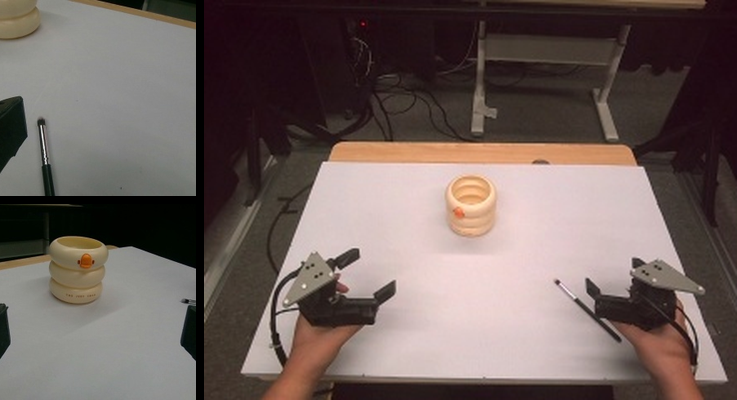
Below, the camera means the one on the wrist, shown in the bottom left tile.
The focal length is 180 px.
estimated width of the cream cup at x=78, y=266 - 98 millimeters.
